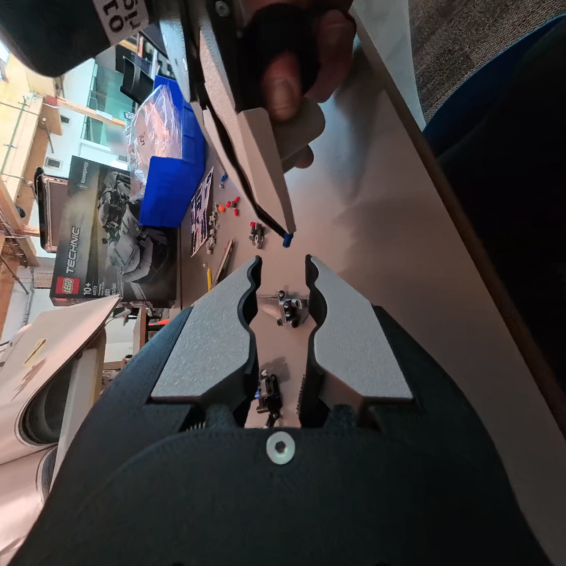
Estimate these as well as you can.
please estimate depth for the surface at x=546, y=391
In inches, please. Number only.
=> 3.6
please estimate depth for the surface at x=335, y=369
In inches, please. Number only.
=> 2.7
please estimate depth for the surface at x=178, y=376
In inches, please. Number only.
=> 2.7
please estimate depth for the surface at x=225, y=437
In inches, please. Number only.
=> 2.0
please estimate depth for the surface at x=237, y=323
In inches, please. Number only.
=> 3.4
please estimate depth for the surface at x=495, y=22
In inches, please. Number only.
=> 28.5
